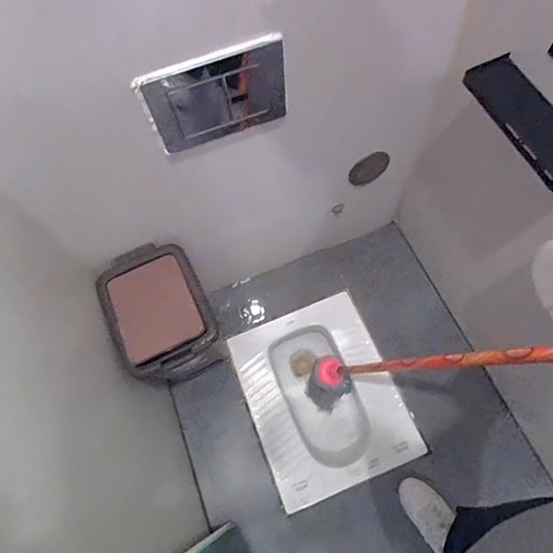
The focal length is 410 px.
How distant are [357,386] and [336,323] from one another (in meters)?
0.19

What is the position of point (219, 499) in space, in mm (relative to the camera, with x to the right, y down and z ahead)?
(-147, 577, 1053)

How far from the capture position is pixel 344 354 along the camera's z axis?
1.21 metres

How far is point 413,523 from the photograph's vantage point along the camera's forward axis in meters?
0.98

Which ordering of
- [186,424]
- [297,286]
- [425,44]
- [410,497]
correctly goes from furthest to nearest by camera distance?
1. [297,286]
2. [186,424]
3. [410,497]
4. [425,44]

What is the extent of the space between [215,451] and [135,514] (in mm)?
319

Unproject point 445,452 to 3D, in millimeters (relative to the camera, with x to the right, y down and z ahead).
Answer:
(446, 463, 1075)

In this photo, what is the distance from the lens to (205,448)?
3.640 feet

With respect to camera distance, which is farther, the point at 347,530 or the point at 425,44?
the point at 347,530

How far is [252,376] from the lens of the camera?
1167 millimetres

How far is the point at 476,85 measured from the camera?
2.160ft

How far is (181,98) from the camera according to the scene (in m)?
0.66

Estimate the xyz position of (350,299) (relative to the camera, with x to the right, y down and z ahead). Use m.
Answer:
(0.230, 0.071, 1.261)

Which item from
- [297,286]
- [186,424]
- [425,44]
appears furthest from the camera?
[297,286]

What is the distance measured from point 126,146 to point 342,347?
80.4 centimetres

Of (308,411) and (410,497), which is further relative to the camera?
(308,411)

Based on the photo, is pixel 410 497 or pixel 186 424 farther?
pixel 186 424

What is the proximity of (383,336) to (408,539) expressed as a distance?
520mm

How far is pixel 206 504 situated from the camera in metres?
1.03

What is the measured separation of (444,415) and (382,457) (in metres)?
0.20

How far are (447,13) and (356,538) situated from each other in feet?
3.90

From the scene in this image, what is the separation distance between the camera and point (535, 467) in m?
1.00

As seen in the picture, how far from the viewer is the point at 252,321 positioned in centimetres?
124.5
